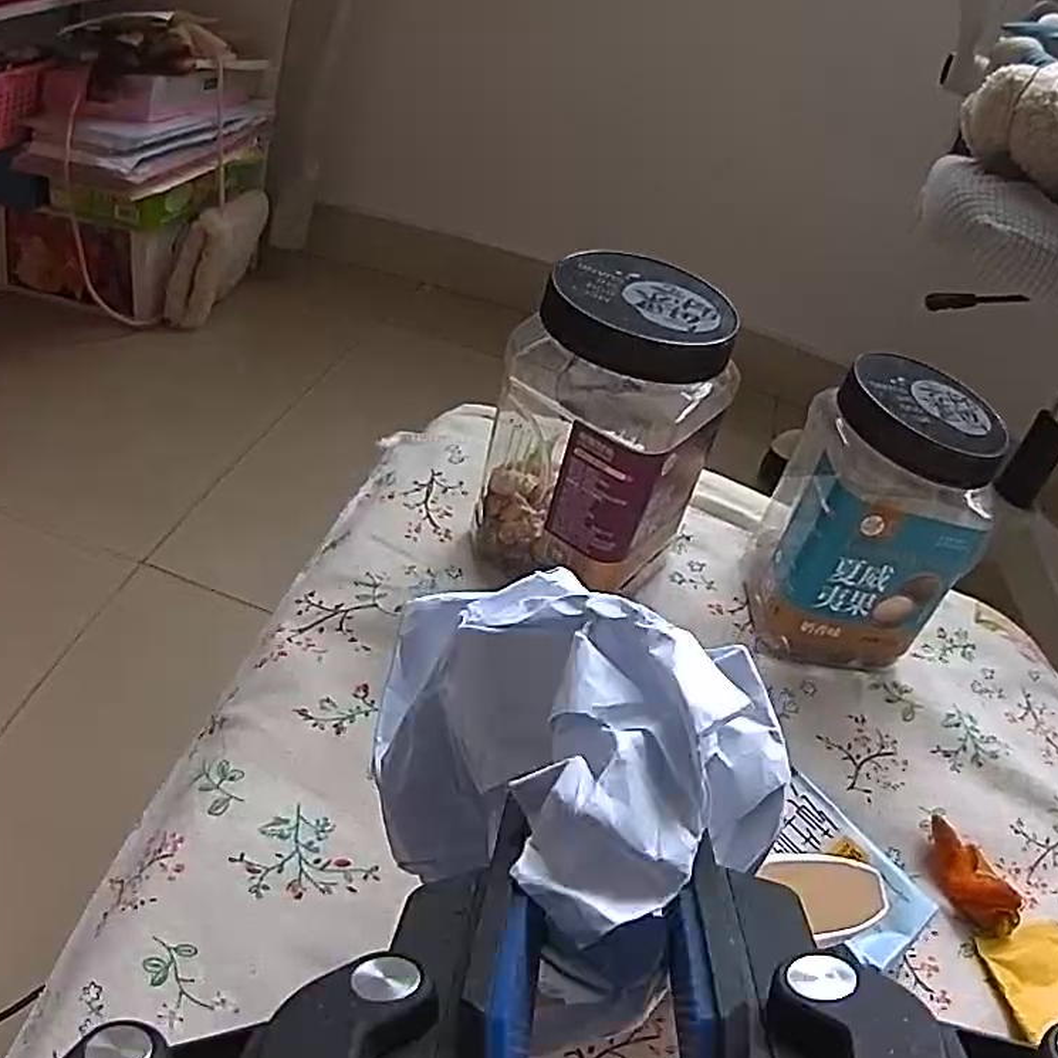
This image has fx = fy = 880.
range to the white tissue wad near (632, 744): 4 inches
